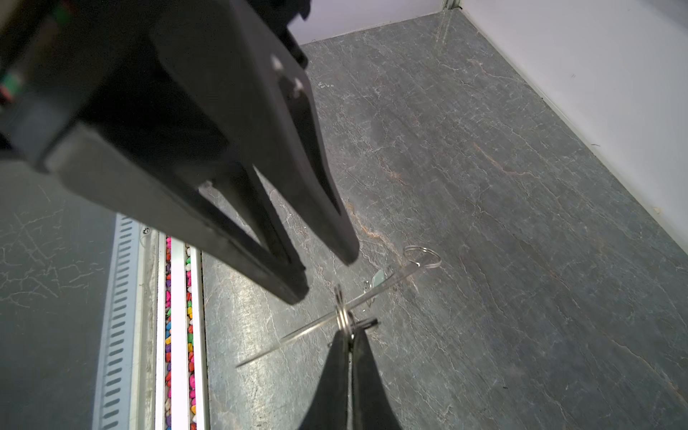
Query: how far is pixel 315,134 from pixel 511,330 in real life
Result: Approximately 37 centimetres.
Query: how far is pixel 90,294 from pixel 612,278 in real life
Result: Approximately 77 centimetres.
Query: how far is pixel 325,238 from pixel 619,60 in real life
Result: Approximately 61 centimetres.
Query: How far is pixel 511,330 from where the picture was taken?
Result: Approximately 32 centimetres.
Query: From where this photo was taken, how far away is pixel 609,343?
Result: Approximately 31 centimetres.
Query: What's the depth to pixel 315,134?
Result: Approximately 10 centimetres.
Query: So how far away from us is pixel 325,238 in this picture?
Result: Approximately 8 centimetres.
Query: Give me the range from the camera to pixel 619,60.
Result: Approximately 40 centimetres.
